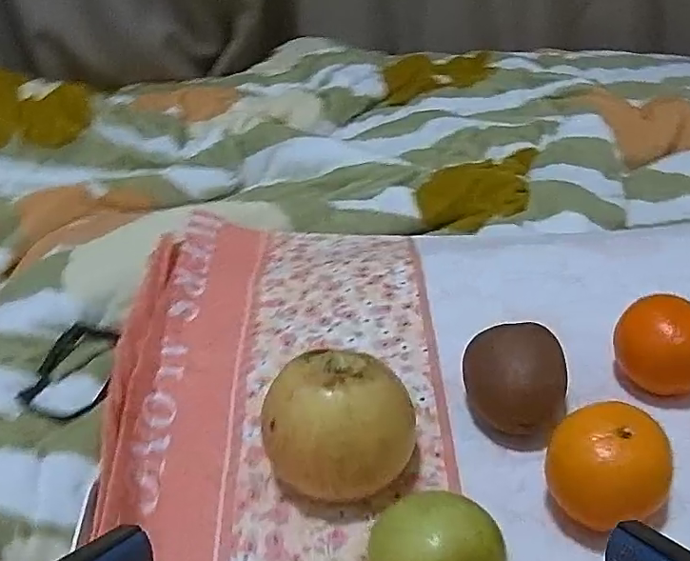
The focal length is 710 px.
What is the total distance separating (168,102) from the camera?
1154 mm

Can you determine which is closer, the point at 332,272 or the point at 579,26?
the point at 332,272

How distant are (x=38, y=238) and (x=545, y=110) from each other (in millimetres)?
795

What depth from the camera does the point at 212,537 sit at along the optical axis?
1.038ft

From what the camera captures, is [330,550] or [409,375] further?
[409,375]

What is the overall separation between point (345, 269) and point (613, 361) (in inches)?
7.58

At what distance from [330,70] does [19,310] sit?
2.458ft

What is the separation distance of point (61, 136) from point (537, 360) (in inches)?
36.56

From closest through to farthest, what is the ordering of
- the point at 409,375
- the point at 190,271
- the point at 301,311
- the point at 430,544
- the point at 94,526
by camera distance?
the point at 430,544 < the point at 94,526 < the point at 409,375 < the point at 301,311 < the point at 190,271

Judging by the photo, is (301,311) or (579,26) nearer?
(301,311)

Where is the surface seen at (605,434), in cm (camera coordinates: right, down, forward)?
(11.0, 6.4, 28.1)

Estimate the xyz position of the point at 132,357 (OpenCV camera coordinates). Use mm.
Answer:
(-126, 43, 406)

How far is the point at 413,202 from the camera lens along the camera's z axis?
0.898m

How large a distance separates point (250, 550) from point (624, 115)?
0.928m

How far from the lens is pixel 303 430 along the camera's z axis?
30.3 centimetres

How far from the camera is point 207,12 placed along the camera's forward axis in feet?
4.549

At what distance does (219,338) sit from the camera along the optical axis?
44.0 centimetres

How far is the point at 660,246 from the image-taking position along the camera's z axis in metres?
0.470

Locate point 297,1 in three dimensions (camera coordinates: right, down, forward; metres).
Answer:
(-0.105, -0.602, 1.446)

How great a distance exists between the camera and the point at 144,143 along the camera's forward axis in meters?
1.063

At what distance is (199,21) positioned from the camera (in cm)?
140.6

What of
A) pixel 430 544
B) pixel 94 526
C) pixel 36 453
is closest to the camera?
pixel 430 544

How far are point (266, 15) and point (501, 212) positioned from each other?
2.805 ft
